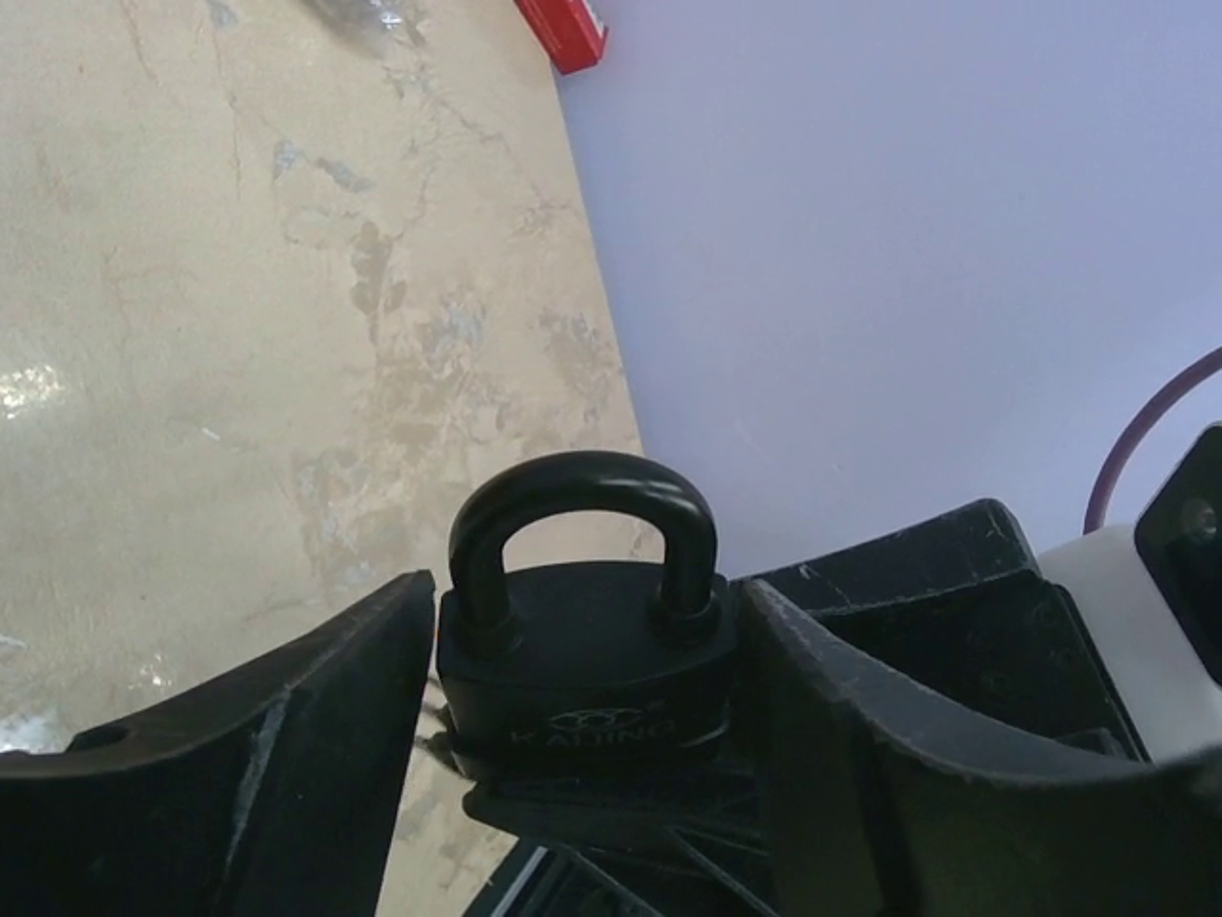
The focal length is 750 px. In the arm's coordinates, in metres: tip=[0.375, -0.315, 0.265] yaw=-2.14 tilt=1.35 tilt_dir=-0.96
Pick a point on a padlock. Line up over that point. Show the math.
Padlock: at (592, 667)
Where the gripper would land: (5, 628)
Gap right in the image ≈ -0.017 m (measured parallel to the ground, though from here the point appears right of the landing spot)
Gap up in the image ≈ -0.016 m
Image right, in the arm's axes = (cos(yaw), sin(yaw)) = (cos(-2.14), sin(-2.14)) = (-0.539, -0.842)
Image up, in the arm's axes = (-sin(yaw), cos(yaw)) = (0.842, -0.539)
Move = gap right × image right + gap up × image up = -0.017 × (-0.539, -0.842) + (-0.016) × (0.842, -0.539) = (-0.004, 0.023) m
Target = tip + move = (0.375, -0.315) + (-0.004, 0.023) = (0.371, -0.292) m
Length of the move = √((-0.004)² + 0.023²) = 0.023 m
Lined up before the move (within 0.02 m)? 0.023 ≥ 0.02, so no
